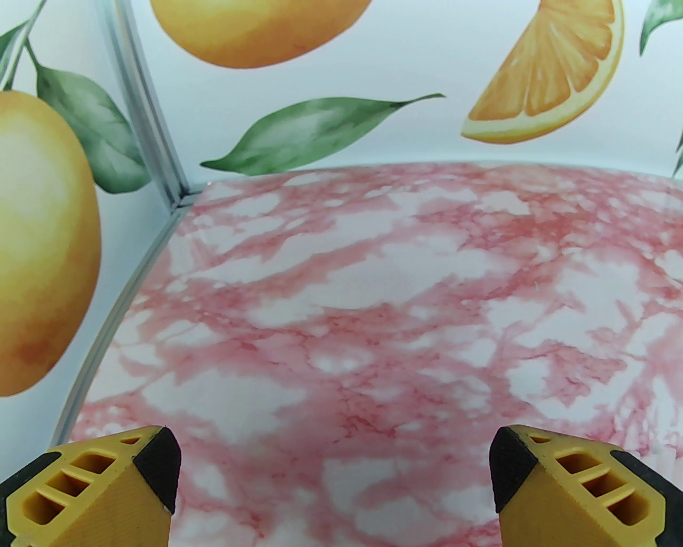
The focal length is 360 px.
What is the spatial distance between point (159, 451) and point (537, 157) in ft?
1.523

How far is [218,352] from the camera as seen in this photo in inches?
9.16

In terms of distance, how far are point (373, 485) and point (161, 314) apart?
208mm

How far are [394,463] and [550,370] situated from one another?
0.107 metres

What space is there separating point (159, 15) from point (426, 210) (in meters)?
0.386

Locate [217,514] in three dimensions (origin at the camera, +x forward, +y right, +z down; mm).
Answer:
(151, -60, 126)

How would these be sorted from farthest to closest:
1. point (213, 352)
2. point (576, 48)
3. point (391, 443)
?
point (576, 48) > point (213, 352) > point (391, 443)

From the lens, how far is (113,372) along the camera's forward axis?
0.230 m

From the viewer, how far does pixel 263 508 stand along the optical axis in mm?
152

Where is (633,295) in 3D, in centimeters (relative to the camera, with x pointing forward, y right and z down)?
(19.9, 23.2, 1.5)

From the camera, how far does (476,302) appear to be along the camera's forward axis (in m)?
0.228

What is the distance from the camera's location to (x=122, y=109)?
0.354 metres

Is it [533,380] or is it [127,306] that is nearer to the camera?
[533,380]

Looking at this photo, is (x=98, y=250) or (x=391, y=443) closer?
(x=391, y=443)

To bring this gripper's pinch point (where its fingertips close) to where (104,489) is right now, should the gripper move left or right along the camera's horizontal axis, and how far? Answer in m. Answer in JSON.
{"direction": "left", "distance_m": 0.044}

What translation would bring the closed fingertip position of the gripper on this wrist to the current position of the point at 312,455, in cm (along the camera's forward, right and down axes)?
(8.1, -0.5, 4.8)

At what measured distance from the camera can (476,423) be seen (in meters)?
0.169

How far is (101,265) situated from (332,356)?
0.293 metres

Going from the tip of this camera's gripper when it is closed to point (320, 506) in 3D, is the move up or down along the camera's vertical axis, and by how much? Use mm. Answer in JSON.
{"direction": "down", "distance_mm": 68}

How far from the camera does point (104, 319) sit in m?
0.336

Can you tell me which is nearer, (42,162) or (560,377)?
(560,377)

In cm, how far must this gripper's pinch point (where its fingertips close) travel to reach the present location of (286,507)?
9.4

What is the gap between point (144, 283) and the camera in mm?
302

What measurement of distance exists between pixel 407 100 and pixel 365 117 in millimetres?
53

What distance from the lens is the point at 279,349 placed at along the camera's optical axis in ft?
0.748

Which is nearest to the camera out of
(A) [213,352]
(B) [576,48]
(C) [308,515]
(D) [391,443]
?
(C) [308,515]

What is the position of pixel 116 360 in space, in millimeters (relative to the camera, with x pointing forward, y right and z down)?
(239, -169, 66)
